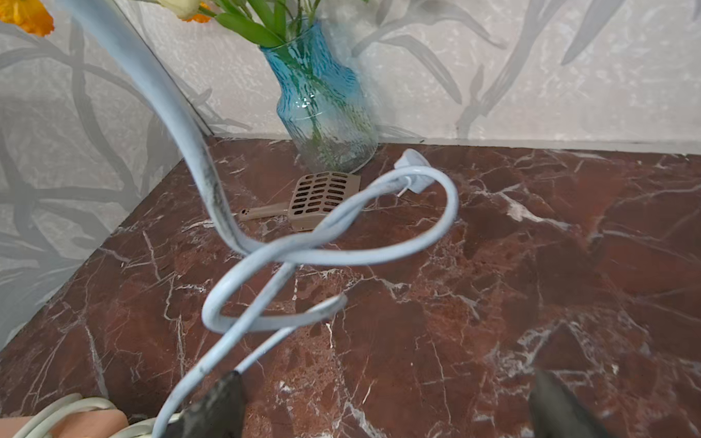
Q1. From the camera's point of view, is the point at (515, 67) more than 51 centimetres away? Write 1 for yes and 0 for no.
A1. 0

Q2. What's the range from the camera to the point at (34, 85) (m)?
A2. Close to 0.595 metres.

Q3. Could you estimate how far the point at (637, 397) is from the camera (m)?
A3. It's roughly 0.255 metres from the lens.

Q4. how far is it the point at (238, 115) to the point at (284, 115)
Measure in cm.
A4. 28.8 centimetres

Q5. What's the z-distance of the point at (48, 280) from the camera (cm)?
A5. 65.7 centimetres.

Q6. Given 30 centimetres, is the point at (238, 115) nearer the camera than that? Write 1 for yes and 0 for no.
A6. 0

